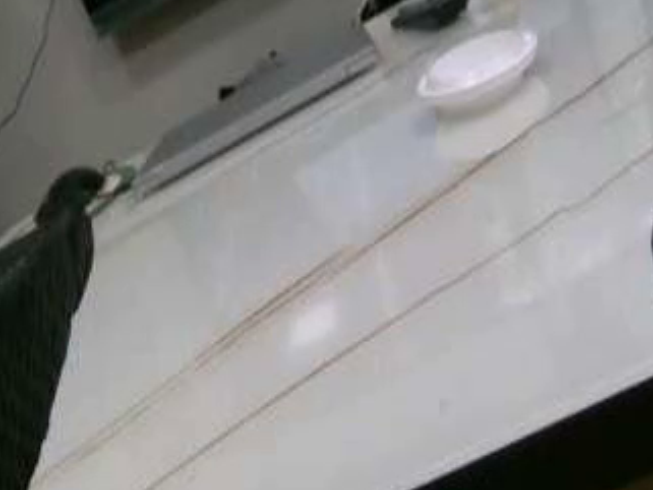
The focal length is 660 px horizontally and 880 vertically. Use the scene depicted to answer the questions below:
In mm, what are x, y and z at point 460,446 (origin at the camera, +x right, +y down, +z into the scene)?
(52, 59, 260)

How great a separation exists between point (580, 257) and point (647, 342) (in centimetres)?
6.1

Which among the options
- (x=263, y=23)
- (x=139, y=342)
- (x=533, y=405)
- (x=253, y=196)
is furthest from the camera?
(x=263, y=23)

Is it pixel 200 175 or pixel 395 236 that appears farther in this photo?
pixel 200 175

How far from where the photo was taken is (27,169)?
257.7 cm

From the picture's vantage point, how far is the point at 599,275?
29.6 cm

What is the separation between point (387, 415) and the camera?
292 mm

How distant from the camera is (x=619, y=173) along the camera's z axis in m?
0.35

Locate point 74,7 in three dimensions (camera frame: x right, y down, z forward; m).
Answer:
(-0.952, -0.673, 2.421)

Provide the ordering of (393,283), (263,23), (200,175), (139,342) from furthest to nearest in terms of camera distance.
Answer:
(263,23), (200,175), (139,342), (393,283)

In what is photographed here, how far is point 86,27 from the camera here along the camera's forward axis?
244.7 centimetres

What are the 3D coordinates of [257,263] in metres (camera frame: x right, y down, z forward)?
(-0.050, 0.009, 0.471)

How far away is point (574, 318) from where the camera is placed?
0.28 metres

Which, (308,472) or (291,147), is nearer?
(308,472)

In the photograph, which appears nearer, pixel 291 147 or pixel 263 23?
pixel 291 147

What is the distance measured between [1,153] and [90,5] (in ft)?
2.01

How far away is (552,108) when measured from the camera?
0.44 m

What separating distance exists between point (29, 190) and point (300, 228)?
2395 millimetres

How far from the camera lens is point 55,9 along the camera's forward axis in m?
2.42

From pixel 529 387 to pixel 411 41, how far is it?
52.9 cm

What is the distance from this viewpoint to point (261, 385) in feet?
1.16

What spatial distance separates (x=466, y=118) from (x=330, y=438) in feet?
0.85

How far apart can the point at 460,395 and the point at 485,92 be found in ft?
0.82
